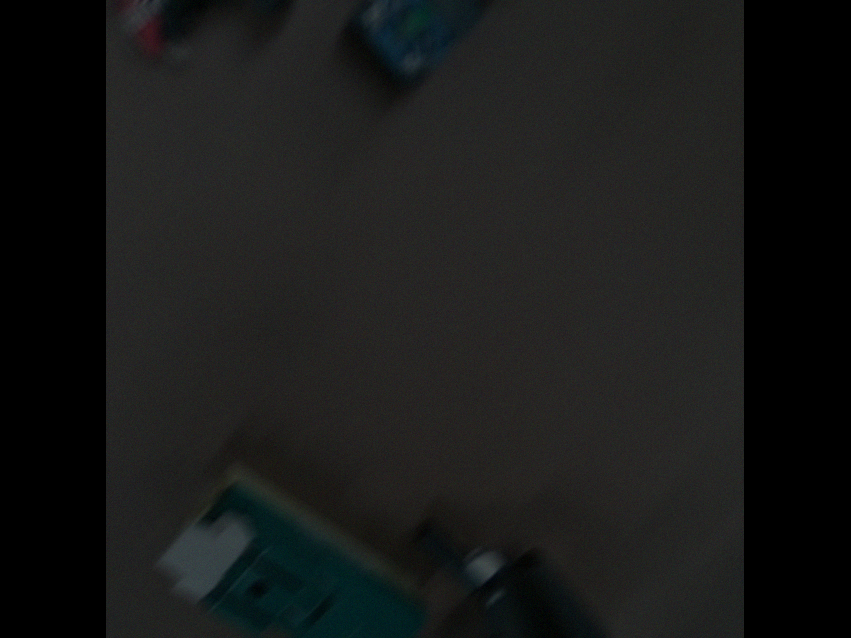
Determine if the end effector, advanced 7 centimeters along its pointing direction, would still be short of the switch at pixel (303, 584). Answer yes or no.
yes

